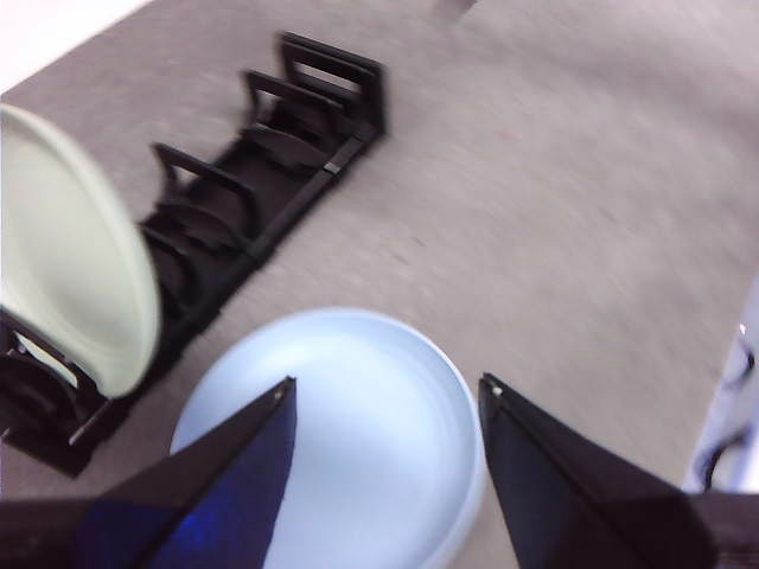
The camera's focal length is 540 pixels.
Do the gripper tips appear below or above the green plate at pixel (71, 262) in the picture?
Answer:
Below
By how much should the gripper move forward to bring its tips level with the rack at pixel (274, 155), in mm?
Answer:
412 mm
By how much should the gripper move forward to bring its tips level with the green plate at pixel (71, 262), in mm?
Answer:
239 mm
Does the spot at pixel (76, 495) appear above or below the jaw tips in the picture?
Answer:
Below
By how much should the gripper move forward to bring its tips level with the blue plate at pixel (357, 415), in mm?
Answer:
210 mm
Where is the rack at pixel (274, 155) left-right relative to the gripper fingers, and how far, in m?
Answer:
Left: 0.109 m
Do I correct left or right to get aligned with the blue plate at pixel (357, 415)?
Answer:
Left
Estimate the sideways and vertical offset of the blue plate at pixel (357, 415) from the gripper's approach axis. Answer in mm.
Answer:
Left: 22 mm and down: 148 mm
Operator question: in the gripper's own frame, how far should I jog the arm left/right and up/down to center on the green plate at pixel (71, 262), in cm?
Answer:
Left: 21.7 cm and down: 4.4 cm
